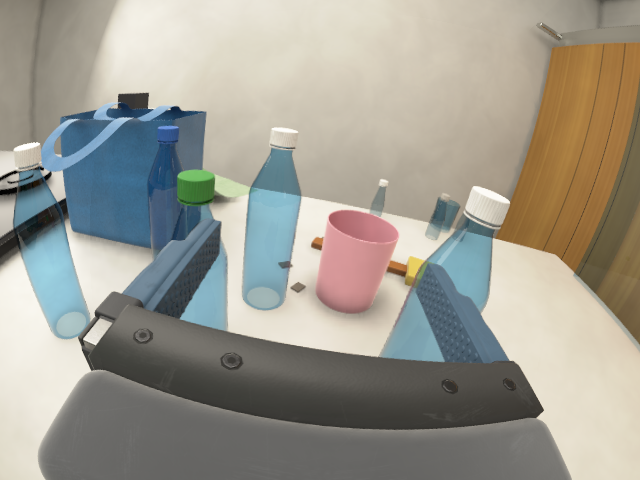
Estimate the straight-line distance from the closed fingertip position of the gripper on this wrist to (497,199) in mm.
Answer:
131

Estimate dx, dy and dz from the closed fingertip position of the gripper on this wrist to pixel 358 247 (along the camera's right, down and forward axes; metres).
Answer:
(0.048, 0.000, 0.232)

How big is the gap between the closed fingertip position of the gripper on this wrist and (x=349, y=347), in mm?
269

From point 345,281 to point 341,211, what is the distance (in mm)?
116

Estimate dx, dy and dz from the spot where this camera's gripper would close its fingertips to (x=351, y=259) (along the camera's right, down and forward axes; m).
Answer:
(0.040, 0.017, 0.243)

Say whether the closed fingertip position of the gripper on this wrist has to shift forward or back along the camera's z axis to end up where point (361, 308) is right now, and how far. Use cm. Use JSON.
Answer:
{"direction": "forward", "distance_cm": 29.1}

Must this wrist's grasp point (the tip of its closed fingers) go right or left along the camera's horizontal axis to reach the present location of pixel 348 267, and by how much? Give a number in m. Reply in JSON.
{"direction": "right", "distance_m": 0.037}

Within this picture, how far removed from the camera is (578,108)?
932mm

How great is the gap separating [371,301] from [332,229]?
0.139 metres

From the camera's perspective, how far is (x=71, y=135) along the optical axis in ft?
1.235

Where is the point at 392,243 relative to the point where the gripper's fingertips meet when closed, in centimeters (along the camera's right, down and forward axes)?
(9.7, -0.5, 24.2)

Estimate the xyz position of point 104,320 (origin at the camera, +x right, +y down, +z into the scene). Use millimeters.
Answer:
(-60, 22, 64)

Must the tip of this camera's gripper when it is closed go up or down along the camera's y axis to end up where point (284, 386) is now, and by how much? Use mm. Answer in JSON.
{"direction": "down", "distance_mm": 19}

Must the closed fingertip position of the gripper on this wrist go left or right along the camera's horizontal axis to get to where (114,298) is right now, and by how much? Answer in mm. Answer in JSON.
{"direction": "left", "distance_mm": 64}

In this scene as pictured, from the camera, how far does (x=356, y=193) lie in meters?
1.619

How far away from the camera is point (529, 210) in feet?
4.349

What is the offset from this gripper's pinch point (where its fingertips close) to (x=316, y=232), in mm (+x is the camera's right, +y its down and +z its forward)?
(-10, -27, 523)

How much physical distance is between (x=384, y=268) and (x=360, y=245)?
65 millimetres

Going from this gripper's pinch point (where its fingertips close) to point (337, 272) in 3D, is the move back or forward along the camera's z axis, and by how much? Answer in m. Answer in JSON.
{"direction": "forward", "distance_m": 0.262}

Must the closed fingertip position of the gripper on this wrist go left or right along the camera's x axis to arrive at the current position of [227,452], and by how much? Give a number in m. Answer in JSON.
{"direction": "left", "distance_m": 0.017}
